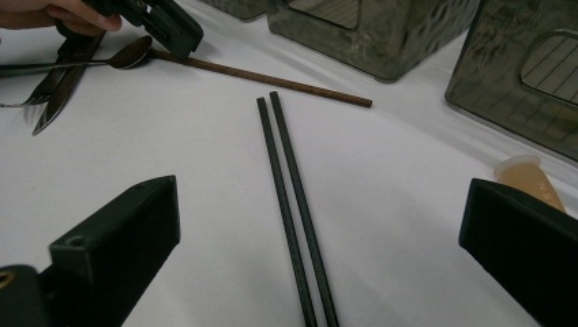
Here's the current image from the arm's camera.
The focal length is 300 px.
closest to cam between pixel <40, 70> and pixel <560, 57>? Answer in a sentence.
In this photo, of pixel <40, 70> and pixel <560, 57>, the one closer to the camera is pixel <560, 57>.
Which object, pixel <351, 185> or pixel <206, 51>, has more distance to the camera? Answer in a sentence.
Between pixel <206, 51> and pixel <351, 185>, the one that lies farther from the camera is pixel <206, 51>.
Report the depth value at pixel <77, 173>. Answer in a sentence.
The distance from the camera to pixel <77, 173> comes out to 20.0 centimeters.
